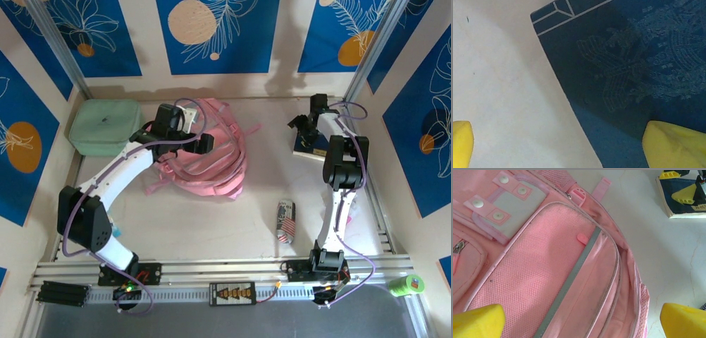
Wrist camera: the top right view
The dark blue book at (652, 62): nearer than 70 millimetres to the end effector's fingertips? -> Yes.
